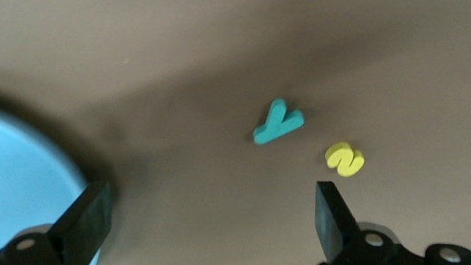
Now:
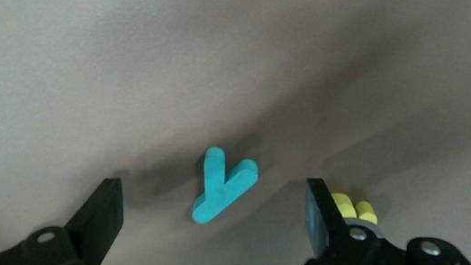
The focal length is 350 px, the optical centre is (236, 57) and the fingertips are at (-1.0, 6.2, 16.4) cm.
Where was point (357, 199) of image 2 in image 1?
[354, 147]
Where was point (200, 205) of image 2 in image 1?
[260, 133]
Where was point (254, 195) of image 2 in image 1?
[295, 133]
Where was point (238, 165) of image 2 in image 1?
[292, 112]
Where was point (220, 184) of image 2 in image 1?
[278, 122]
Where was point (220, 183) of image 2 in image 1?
[279, 122]
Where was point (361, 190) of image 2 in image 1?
[358, 142]
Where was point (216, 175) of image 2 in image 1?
[277, 116]
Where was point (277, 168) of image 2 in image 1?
[316, 118]
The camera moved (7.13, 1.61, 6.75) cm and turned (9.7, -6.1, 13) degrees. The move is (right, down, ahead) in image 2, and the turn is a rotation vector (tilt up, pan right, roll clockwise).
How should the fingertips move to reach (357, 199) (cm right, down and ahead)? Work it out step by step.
Match in image 1: (354, 147)
Lens distortion: small
Corrected for the turn = (354, 147) rotated by (-9.7, 6.1, -13) degrees = (432, 182)
Disparity in x = 432 - 357 = 75 px
Pixels from centre = 432 - 236 = 196 px
Depth = (focal length * move right - pixels from centre * move ahead) / disparity = (350 * 7.13 - 196 * 6.75) / 75 = (2495.5 - 1323) / 75 = 1172.5 / 75 = 15.6 cm
Right of the camera = (x - centre x) * depth / focal length = (357 - 236) * 15.6 / 350 = 5.4 cm
Down from the camera = (y - centre y) * depth / focal length = (199 - 57) * 15.6 / 350 = 6.3 cm
Offset = (right, down, depth) - fingertips = (5.4, 6.3, 15.6) - (-1.0, 6.2, 16.4) = (6.4, 0.1, -0.8) cm
Between the fingers? no
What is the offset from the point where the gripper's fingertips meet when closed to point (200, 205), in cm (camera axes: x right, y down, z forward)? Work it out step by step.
Match in image 1: (260, 133)
Lens distortion: small
Corrected for the turn = (260, 133) rotated by (-9.7, 6.1, -13) degrees = (325, 187)
Disparity in x = 325 - 200 = 125 px
Pixels from centre = 325 - 236 = 89 px
Depth = (focal length * move right - pixels from centre * move ahead) / disparity = (350 * 7.13 - 89 * 6.75) / 125 = (2495.5 - 600.75) / 125 = 1894.75 / 125 = 15.2 cm
Right of the camera = (x - centre x) * depth / focal length = (200 - 236) * 15.2 / 350 = -1.6 cm
Down from the camera = (y - centre y) * depth / focal length = (205 - 57) * 15.2 / 350 = 6.4 cm
Offset = (right, down, depth) - fingertips = (-1.6, 6.4, 15.2) - (-1.0, 6.2, 16.4) = (-0.6, 0.2, -1.2) cm
Between the fingers? yes
